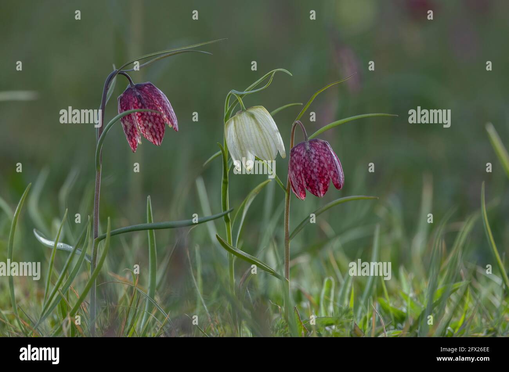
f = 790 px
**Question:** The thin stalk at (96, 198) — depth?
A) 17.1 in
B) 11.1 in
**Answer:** A

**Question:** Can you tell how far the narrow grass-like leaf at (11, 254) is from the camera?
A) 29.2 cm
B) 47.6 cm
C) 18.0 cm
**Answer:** B

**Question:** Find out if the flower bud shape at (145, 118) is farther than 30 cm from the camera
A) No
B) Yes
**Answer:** B

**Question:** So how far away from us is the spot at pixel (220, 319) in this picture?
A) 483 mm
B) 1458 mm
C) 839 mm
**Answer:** A

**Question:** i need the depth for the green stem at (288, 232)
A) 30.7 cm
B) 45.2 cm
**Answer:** B

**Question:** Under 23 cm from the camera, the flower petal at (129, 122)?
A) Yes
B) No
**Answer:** B

